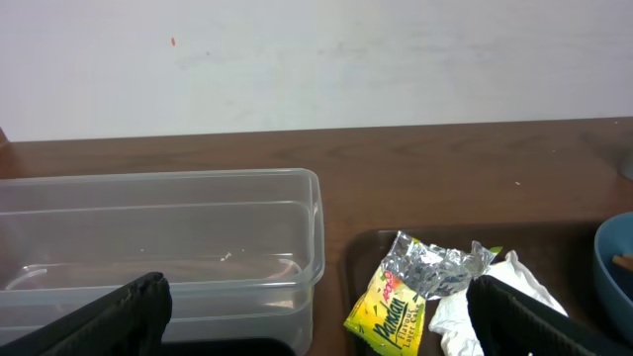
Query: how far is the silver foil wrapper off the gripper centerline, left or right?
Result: 10.7 centimetres to the right
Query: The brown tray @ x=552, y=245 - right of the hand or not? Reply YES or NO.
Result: YES
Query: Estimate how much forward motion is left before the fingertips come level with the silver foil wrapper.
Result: 15.3 centimetres
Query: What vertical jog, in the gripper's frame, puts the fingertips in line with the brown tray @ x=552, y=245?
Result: 13.4 centimetres down
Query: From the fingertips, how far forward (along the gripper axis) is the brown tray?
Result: 19.4 centimetres
